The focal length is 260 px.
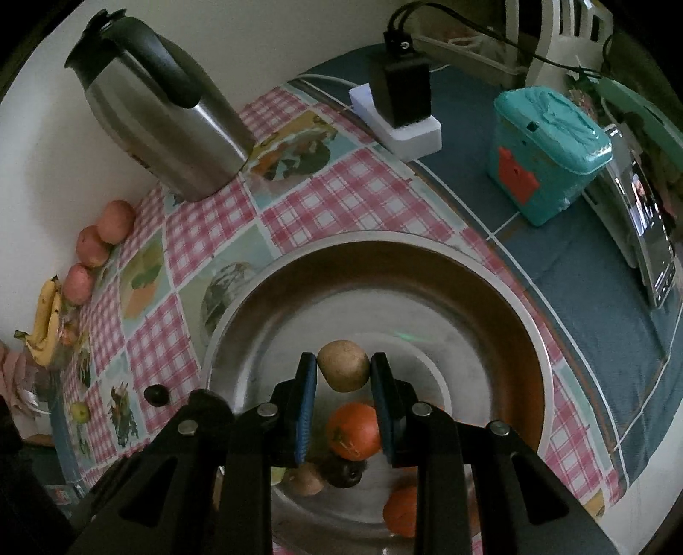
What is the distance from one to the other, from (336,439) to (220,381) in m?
0.096

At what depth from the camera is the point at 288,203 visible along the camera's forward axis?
22.7 cm

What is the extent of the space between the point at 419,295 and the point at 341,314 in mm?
56

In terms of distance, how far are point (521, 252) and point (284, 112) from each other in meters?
0.320

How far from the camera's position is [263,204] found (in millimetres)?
235

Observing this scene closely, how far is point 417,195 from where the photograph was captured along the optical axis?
7.69 inches

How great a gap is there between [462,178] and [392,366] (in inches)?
6.45

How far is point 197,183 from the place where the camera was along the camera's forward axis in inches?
9.81

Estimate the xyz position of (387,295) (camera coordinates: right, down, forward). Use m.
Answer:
(0.032, 0.001, 0.176)

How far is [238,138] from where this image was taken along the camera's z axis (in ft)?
0.815

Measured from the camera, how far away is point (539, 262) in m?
0.156

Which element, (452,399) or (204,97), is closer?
(452,399)

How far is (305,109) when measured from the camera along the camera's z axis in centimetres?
26.9

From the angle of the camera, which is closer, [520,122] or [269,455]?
[269,455]

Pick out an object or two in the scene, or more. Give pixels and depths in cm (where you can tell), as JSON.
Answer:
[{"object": "dark fruit", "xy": [344, 472], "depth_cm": 13.4}, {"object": "teal box", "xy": [547, 154]}, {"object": "white power strip", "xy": [415, 141], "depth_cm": 18.9}, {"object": "small tan fruit", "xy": [344, 370], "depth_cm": 11.5}, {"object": "small green fruit", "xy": [79, 412]}]

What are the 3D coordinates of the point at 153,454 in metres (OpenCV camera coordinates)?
(-0.054, 0.047, 0.050)

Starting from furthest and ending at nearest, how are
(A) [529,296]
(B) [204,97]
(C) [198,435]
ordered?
1. (B) [204,97]
2. (A) [529,296]
3. (C) [198,435]

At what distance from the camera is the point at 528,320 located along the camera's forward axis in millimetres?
119
